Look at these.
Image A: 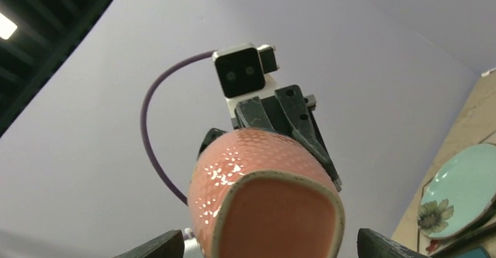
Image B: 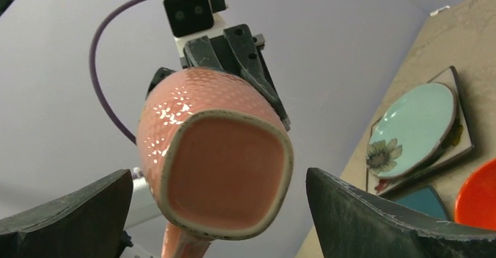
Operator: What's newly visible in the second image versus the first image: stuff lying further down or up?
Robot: Down
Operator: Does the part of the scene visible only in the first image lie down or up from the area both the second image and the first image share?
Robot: Up
